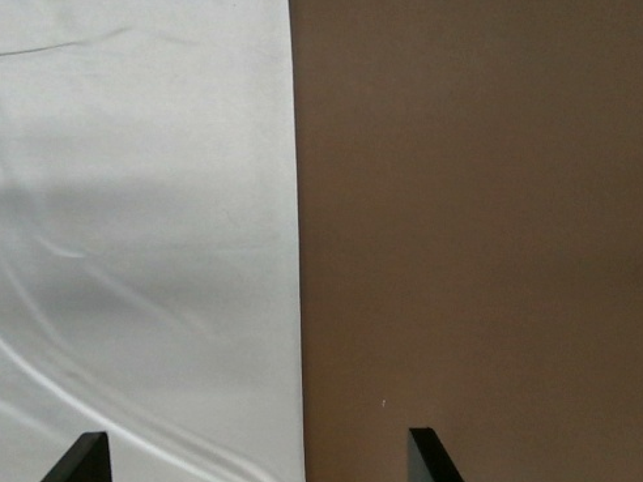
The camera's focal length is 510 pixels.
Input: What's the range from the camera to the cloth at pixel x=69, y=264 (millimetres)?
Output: Depth: 501 millimetres.
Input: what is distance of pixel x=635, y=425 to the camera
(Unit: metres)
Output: I'd estimate 0.615 metres.
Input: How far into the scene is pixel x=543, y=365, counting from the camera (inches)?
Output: Looks like 22.9 inches.
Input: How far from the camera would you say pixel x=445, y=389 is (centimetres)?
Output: 57.9 centimetres or so.
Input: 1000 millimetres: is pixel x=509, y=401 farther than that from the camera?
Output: nope
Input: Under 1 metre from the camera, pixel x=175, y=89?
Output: yep
